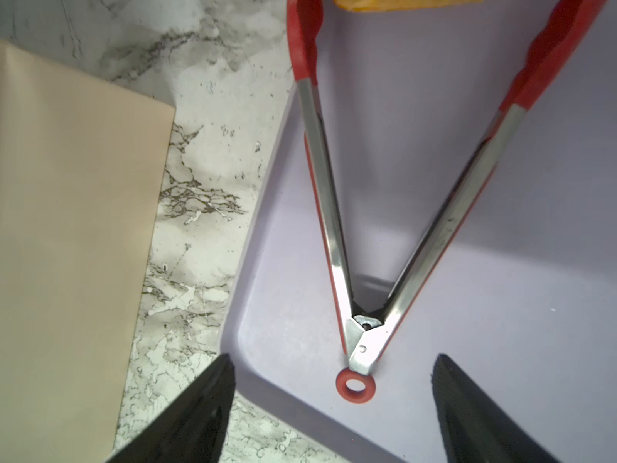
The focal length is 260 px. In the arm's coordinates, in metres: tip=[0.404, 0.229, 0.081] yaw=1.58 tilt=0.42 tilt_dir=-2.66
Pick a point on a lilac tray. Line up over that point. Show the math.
Lilac tray: pixel (567, 299)
Going straight down, the gripper lands at: (355, 315)
Error right in the picture ≈ 0.107 m
Error up in the picture ≈ 0.013 m
Picture right, in the arm's axes = (cos(yaw), sin(yaw)) = (cos(1.58), sin(1.58)) = (-0.009, 1.000)
Picture up, in the arm's axes = (-sin(yaw), cos(yaw)) = (-1.000, -0.009)
Move = error right × picture right + error up × picture up = 0.107 × (-0.009, 1.000) + 0.013 × (-1.000, -0.009) = (-0.014, 0.107) m
New position = tip + move = (0.404, 0.229) + (-0.014, 0.107) = (0.390, 0.336) m
Length of the move = √((-0.014)² + 0.107²) = 0.108 m
Lined up before the move (within 0.02 m)? 0.108 ≥ 0.02, so no
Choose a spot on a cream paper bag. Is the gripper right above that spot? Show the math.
Cream paper bag: pixel (71, 137)
Going straight down, the gripper lands at: (355, 315)
Error right in the picture ≈ -0.136 m
Error up in the picture ≈ 0.086 m
Picture right, in the arm's axes = (cos(yaw), sin(yaw)) = (cos(1.58), sin(1.58)) = (-0.009, 1.000)
Picture up, in the arm's axes = (-sin(yaw), cos(yaw)) = (-1.000, -0.009)
Move = error right × picture right + error up × picture up = -0.136 × (-0.009, 1.000) + 0.086 × (-1.000, -0.009) = (-0.085, -0.137) m
New position = tip + move = (0.404, 0.229) + (-0.085, -0.137) = (0.319, 0.092) m
Length of the move = √((-0.085)² + (-0.137)²) = 0.161 m
Lined up (within 0.02 m)? 0.161 ≥ 0.02, so no
